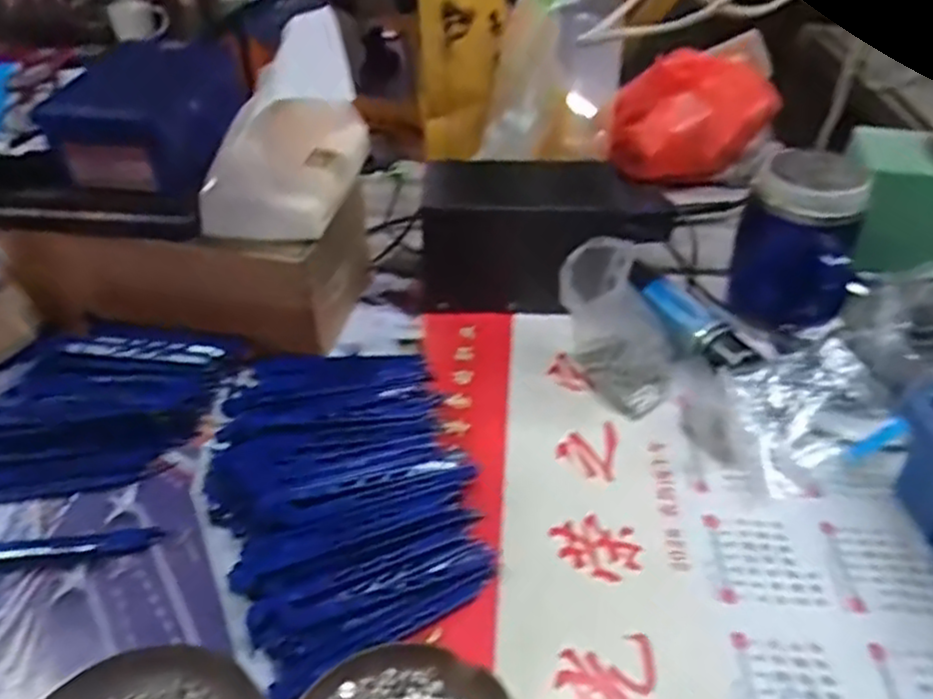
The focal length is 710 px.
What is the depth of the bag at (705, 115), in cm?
78.8
